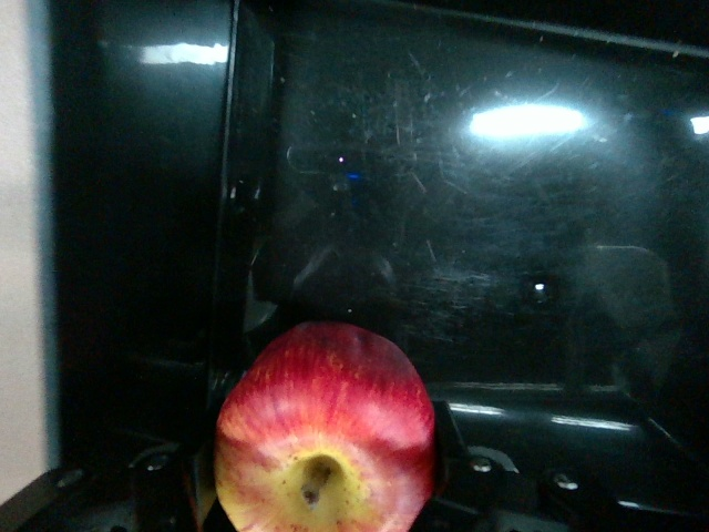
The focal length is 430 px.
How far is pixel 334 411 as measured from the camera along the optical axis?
116 mm

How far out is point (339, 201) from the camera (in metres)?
0.189

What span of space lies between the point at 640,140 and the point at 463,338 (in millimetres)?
115

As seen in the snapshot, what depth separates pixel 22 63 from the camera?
17.8 centimetres

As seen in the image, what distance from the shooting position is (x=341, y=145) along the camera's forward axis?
0.182 metres

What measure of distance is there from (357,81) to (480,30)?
2.09 inches

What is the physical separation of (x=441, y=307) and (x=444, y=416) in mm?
68

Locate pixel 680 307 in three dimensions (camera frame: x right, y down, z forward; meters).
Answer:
(0.152, 0.017, 0.201)

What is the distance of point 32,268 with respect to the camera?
20.0 centimetres

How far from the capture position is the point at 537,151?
18.3 cm

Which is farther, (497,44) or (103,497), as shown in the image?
(497,44)

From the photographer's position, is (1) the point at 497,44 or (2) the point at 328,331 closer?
(2) the point at 328,331

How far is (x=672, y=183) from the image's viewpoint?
18.6 centimetres

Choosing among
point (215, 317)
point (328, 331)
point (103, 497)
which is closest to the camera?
point (103, 497)

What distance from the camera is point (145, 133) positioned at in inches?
5.09

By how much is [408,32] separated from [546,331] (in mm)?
147

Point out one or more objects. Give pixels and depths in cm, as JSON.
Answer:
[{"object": "apple", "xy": [325, 428], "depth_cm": 11.5}]

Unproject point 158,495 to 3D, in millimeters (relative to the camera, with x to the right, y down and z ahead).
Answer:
(-45, 51, 96)
